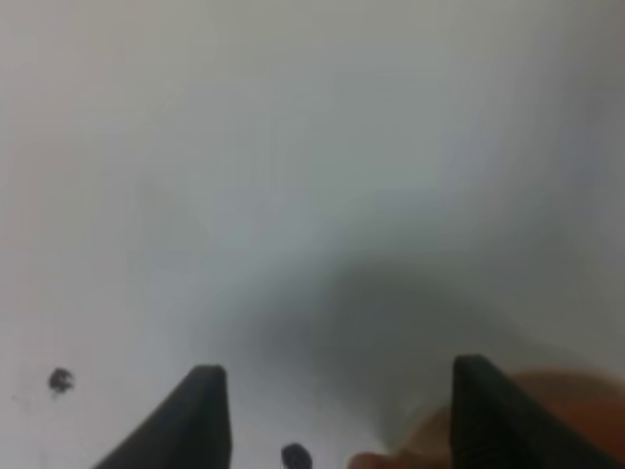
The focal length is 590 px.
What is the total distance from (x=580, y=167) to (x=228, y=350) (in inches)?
5.41

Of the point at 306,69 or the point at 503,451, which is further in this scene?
the point at 306,69

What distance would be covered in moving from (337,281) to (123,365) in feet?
0.241

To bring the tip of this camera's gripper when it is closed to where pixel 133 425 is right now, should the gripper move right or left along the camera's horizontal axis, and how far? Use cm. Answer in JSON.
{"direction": "left", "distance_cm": 5.9}

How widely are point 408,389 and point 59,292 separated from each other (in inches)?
4.63

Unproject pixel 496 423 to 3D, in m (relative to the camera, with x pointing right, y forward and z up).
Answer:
(0.028, 0.092, -0.029)

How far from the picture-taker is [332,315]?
196mm

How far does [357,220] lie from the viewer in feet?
0.672

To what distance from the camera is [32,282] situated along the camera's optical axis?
19.7 centimetres

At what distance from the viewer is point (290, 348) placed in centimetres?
19.3

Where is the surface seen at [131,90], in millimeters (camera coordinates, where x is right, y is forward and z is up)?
(-66, 216, 52)

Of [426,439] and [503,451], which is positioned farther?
[426,439]

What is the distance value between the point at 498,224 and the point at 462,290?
0.089 ft

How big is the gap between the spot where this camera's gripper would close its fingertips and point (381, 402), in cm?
7.5

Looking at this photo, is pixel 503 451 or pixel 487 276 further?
pixel 487 276

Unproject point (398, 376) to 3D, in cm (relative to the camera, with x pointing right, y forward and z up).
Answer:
(2.7, 19.1, -4.5)

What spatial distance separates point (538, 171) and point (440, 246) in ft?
0.148

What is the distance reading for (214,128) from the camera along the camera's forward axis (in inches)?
8.36

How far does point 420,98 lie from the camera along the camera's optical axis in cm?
21.7

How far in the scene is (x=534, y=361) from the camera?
0.636 ft

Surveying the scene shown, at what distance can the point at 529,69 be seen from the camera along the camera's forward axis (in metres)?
0.221

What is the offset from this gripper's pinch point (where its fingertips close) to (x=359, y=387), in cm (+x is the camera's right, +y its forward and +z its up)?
(1.2, 7.0, -1.9)

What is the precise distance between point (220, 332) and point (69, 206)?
68 mm

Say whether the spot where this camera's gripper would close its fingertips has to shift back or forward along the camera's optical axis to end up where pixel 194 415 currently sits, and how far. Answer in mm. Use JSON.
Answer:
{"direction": "back", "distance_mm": 26}

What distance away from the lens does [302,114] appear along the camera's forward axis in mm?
215
